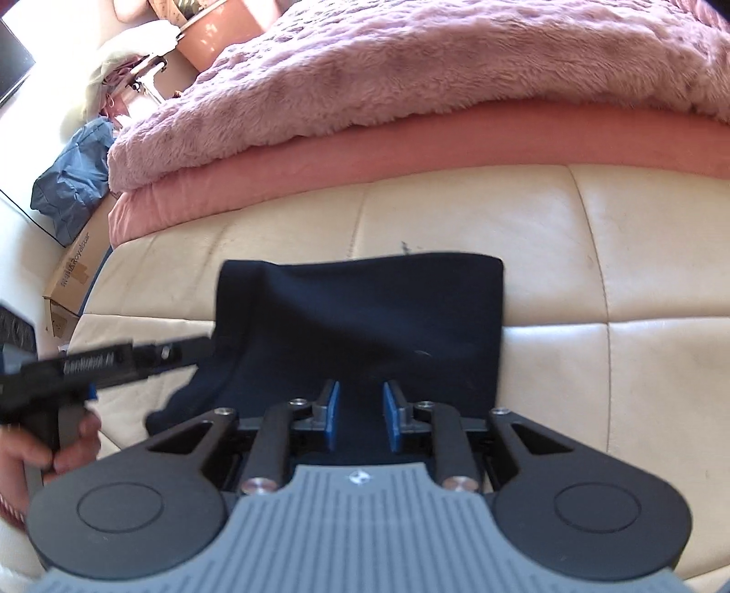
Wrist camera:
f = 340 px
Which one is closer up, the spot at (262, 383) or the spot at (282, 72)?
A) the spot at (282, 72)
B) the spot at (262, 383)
B
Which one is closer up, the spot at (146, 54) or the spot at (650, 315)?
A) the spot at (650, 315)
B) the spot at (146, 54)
A
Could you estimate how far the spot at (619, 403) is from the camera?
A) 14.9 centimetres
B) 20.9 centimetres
A
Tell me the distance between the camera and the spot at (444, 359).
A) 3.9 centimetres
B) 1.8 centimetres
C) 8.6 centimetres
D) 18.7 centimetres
D
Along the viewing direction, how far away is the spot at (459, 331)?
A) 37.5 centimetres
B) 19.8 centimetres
B
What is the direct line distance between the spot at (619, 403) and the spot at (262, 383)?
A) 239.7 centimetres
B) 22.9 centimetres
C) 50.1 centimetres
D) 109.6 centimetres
B
